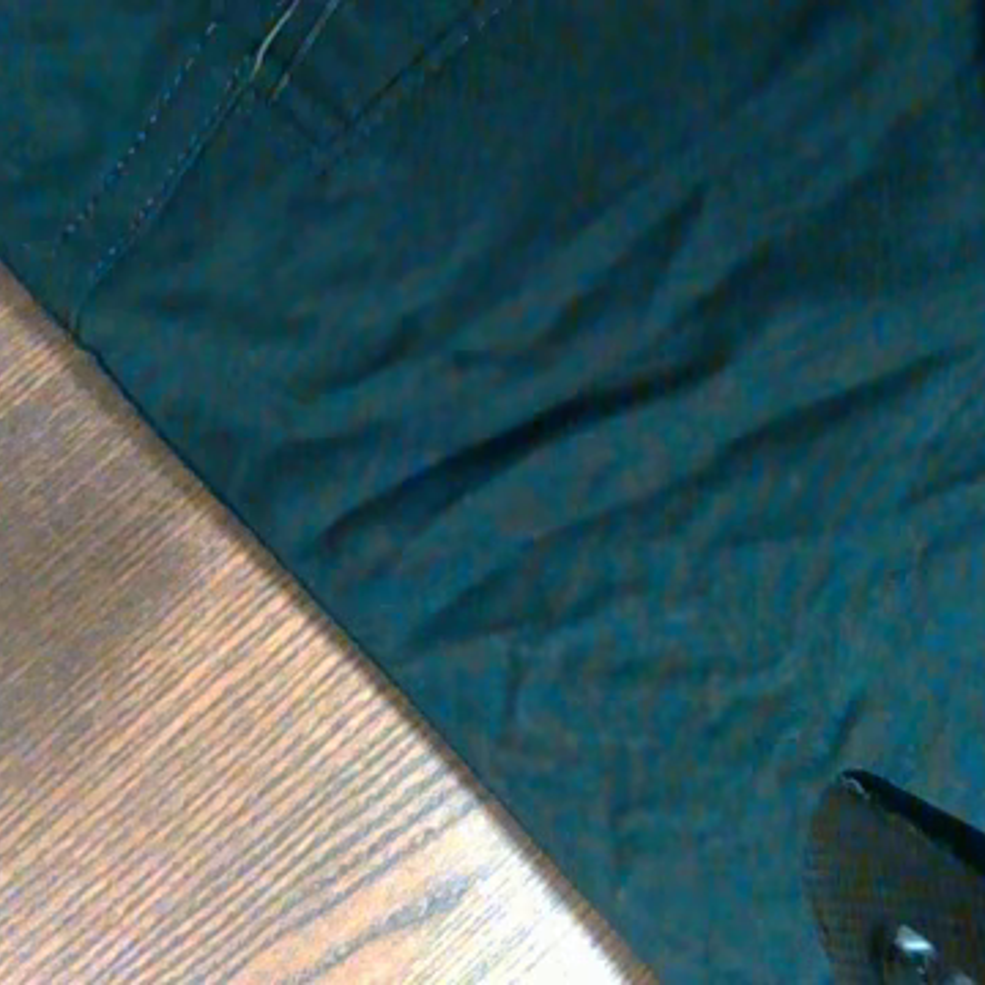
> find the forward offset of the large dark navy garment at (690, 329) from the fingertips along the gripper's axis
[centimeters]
The large dark navy garment at (690, 329) is 13.1 cm ahead.
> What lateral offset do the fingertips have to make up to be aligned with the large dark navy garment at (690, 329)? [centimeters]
6.8 cm right, roughly.
